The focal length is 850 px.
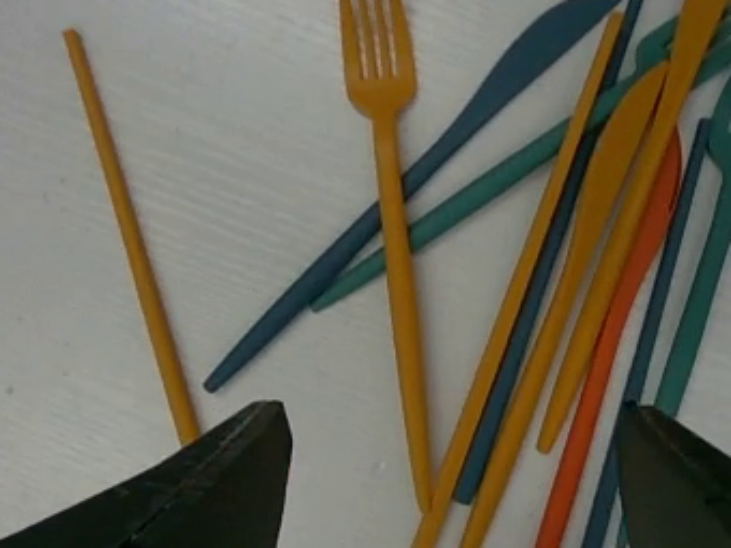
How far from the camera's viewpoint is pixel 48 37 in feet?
0.952

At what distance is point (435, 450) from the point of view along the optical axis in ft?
0.926

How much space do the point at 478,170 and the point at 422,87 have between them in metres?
0.032

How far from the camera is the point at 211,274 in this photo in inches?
11.34

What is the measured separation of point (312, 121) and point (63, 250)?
94mm

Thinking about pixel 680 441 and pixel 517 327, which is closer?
pixel 680 441

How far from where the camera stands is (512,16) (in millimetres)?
271

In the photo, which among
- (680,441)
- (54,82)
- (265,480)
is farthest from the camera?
(54,82)

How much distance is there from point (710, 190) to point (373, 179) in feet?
0.361

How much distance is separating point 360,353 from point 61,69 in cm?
13.5

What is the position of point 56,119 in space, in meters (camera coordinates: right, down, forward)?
(-0.101, -0.051, 0.291)

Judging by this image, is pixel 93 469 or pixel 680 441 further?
pixel 93 469

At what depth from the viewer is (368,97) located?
276mm

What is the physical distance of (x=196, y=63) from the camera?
0.934 feet

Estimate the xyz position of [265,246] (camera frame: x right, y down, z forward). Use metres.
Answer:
(-0.032, -0.009, 0.285)

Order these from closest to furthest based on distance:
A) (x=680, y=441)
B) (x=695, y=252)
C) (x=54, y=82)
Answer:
(x=680, y=441), (x=695, y=252), (x=54, y=82)

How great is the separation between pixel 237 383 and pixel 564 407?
10.9 cm

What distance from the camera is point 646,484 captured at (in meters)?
0.125

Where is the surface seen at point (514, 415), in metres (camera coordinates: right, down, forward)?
(0.049, 0.046, 0.273)

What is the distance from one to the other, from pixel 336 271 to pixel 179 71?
3.26 inches

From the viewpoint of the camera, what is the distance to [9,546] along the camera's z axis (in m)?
0.088

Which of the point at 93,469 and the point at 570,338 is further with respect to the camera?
the point at 93,469

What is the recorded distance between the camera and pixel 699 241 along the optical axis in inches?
10.53
